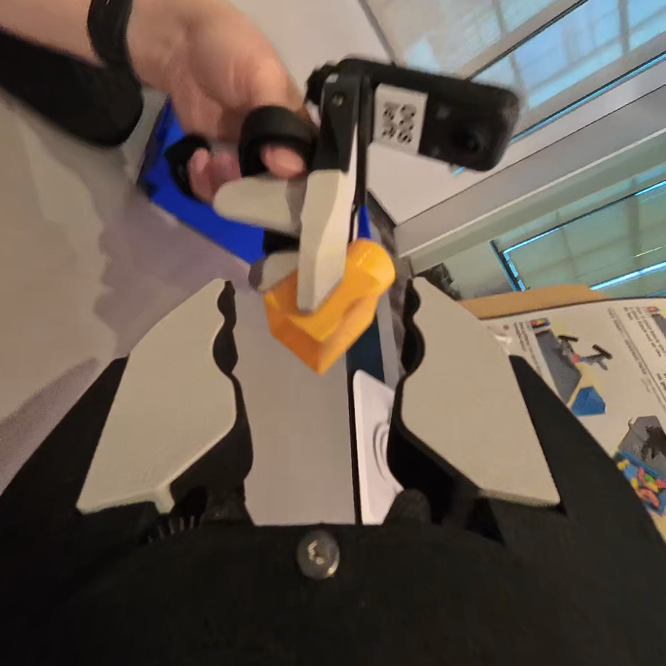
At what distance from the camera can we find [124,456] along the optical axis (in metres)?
0.069

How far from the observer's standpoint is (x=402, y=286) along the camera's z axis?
336.5 cm

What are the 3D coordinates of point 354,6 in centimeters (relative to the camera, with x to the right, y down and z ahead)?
(13.4, -212.4, 214.6)

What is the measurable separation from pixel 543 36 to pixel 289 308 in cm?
345.5

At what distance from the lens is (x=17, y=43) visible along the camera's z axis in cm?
26.0

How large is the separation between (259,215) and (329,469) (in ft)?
1.209

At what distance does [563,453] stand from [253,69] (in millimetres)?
193

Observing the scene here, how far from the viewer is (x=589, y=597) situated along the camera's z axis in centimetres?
5.4

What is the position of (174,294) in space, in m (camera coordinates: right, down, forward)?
(-0.151, -0.041, 0.338)

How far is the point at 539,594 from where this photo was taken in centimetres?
5.1

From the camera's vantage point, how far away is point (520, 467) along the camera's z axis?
0.069 metres

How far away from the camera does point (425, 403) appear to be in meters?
0.081

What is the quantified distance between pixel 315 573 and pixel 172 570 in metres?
0.020

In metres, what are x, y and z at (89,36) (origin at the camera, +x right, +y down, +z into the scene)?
(-0.145, -0.178, 0.195)

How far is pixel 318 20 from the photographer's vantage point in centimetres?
219.9

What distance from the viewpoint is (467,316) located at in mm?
108
